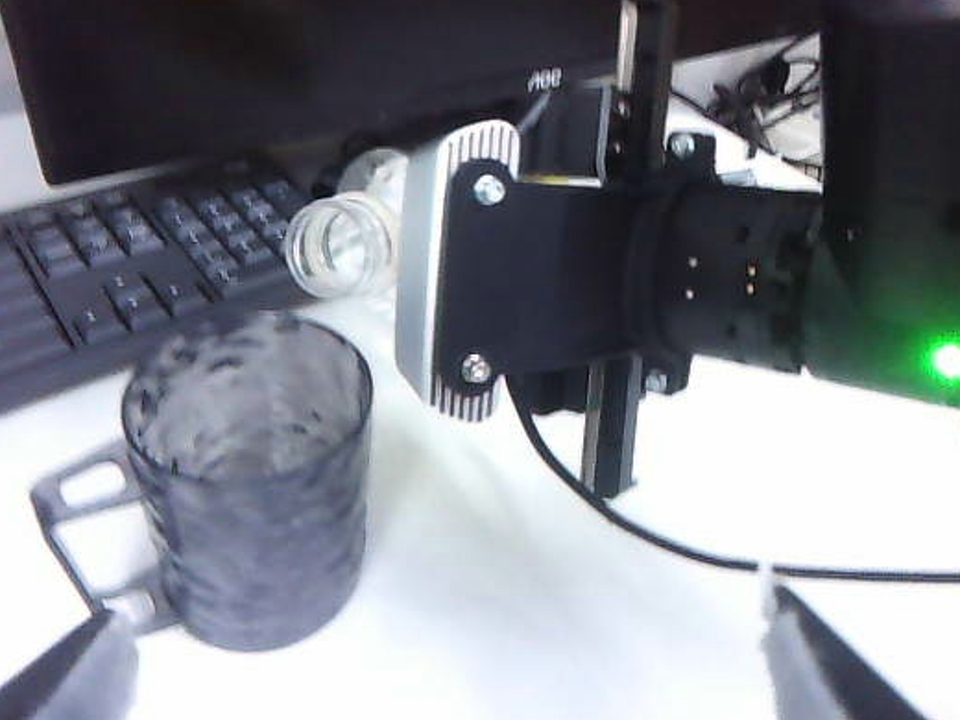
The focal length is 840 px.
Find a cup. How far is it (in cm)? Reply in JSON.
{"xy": [240, 456], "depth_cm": 33.9}
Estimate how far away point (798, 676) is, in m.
0.082
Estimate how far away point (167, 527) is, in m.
0.265
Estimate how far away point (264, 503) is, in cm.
25.2
